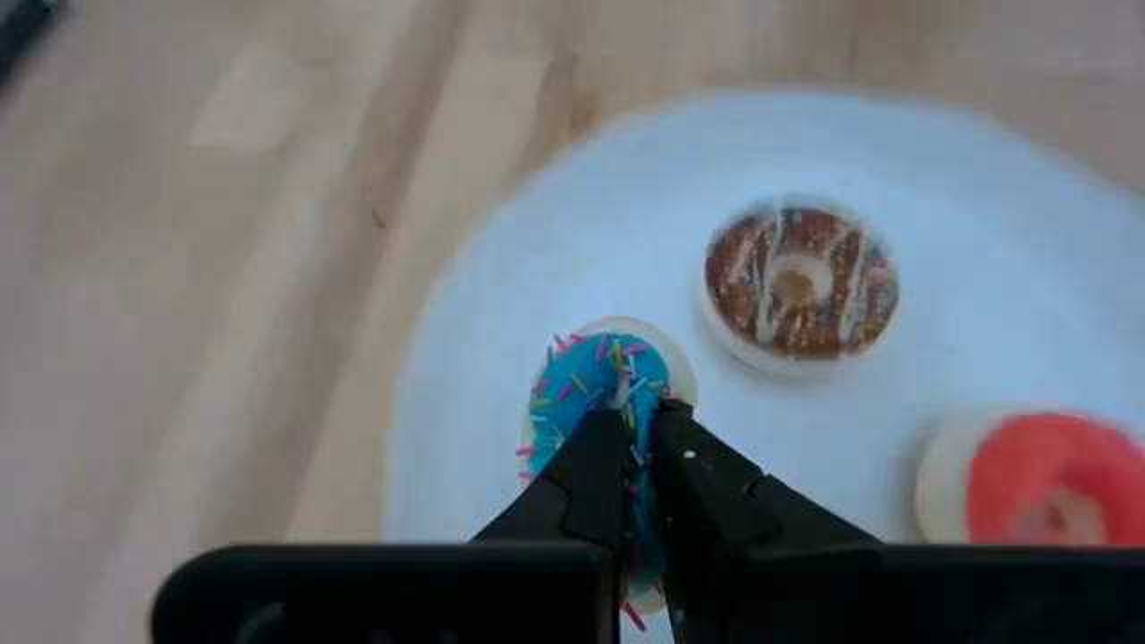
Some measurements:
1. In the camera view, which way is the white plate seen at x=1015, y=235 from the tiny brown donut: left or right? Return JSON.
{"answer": "right"}
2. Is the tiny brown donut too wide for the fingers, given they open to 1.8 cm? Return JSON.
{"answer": true}
